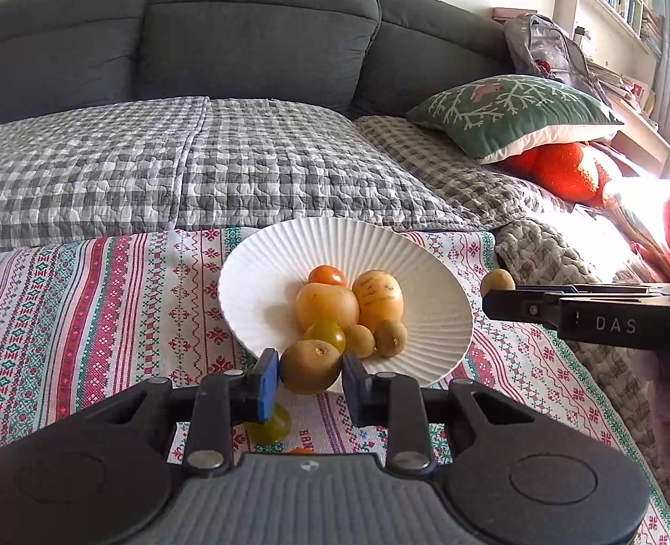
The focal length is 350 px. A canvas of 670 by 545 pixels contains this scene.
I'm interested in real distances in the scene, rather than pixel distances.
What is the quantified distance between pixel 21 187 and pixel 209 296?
0.982 feet

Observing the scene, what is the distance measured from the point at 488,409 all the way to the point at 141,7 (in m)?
1.03

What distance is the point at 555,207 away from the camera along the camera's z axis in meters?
0.52

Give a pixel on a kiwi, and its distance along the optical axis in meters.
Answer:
[310,366], 0.140 meters

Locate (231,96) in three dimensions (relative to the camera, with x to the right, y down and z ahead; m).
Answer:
(-0.236, -0.417, 0.722)

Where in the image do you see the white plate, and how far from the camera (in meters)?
(437,285), 0.317 meters

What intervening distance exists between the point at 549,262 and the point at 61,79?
3.474ft

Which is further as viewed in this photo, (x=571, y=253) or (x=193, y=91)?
(x=193, y=91)

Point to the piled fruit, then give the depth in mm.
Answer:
[348,304], 258 mm

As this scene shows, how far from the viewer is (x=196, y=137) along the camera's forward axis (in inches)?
18.14

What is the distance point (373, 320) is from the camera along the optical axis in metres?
0.26

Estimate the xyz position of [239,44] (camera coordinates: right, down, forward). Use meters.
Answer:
(-0.214, -0.537, 0.670)

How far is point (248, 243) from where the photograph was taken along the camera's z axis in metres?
0.31

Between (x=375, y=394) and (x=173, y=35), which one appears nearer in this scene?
(x=375, y=394)

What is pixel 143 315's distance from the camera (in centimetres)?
25.9

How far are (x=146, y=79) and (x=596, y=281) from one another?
0.97 metres

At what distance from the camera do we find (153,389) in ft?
0.28

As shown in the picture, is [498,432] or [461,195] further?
[461,195]

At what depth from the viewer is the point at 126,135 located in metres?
0.41

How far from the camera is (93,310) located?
249 mm
